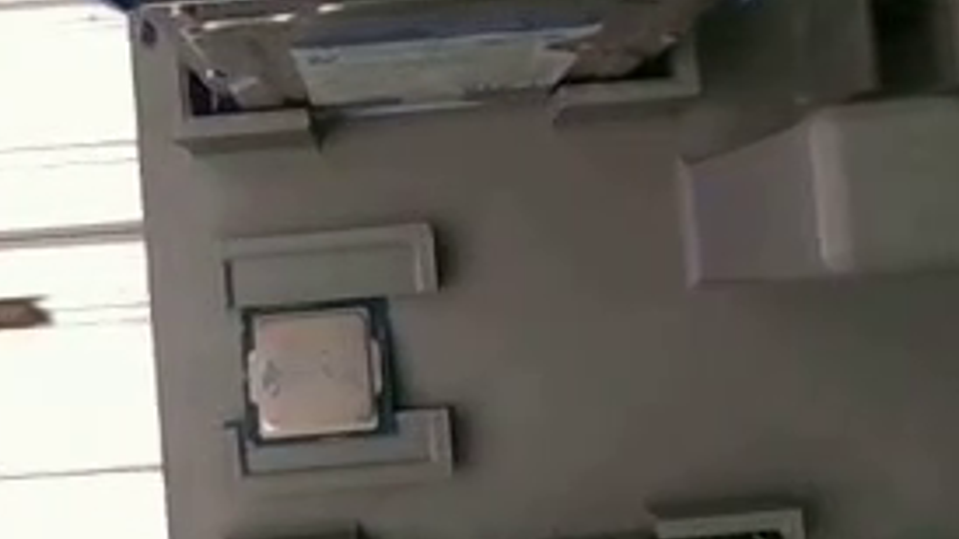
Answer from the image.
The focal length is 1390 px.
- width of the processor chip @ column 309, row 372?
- 35 mm.
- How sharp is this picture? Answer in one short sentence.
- The picture is blurry, with little fine detail visible.
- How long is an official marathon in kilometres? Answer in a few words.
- About 42.2 kilometres
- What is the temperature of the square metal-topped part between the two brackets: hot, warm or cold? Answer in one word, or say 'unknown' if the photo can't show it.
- Unknown
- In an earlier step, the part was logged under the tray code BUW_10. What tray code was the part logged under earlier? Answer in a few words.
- BUW_10
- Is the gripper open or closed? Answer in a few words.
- Can't tell from this view
